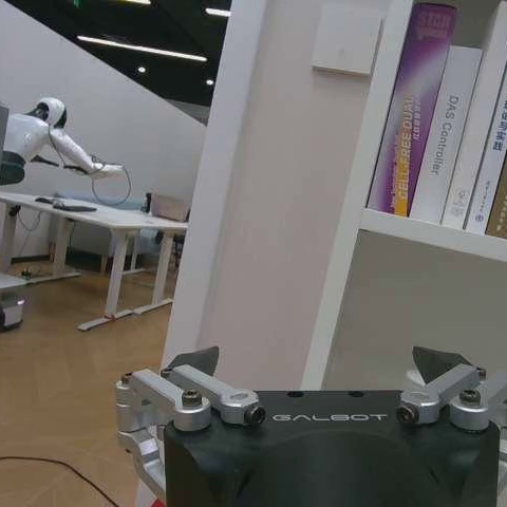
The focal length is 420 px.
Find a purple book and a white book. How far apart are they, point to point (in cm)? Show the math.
Purple book: pixel (433, 20), depth ≈ 38.9 cm
White book: pixel (456, 89), depth ≈ 38.9 cm
Difference across the image ≈ 6.9 cm
Depth difference = 38.9 − 38.9 = 0.0 cm
Straight-line distance = √(difference across the image² + depth difference²) = √(6.9² + 0.0²) = 6.9 cm
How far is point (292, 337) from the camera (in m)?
0.638
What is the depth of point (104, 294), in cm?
350.3
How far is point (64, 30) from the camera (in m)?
5.761
